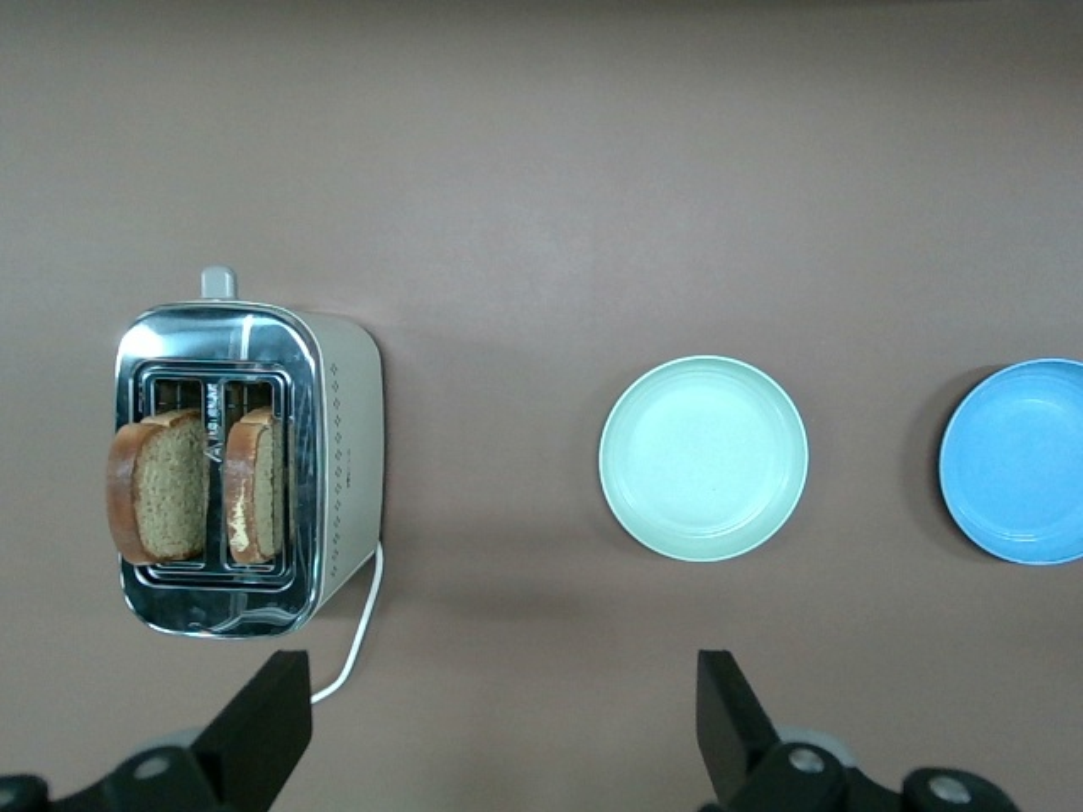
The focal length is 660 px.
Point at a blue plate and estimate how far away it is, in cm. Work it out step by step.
Location: (1024, 460)
Opposite edges: (1010, 366), (1010, 560)
Size in pixels = 560 - 366 = 194 px
Actual size ≈ 18.9 cm
Distance from the camera = focal length · actual size / size in pixels = 660 · 18.9 / 194 = 64.3 cm
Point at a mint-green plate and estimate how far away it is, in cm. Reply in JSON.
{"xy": [703, 457], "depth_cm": 64.0}
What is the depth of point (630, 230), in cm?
62.8
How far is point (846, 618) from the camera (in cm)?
65.7
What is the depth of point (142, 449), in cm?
43.6
